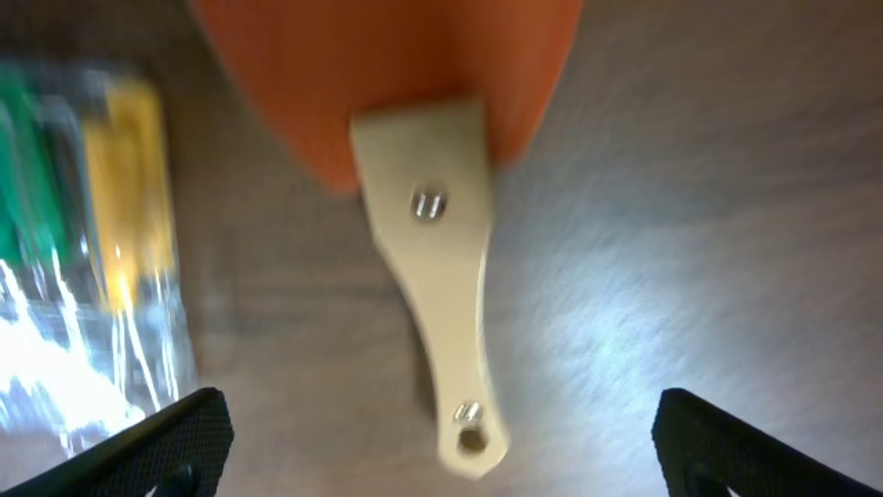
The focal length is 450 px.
Viewed through the wrist-mounted camera, the orange spatula at (345, 66) is displaced vertically from the gripper's boresight by 6.6 cm up.
Aligning the TCP with the orange spatula at (345, 66) requires a shift to the left.
Depth-wise, along the approach, the orange spatula at (345, 66) lies in front of the fingers by 4.7 cm.
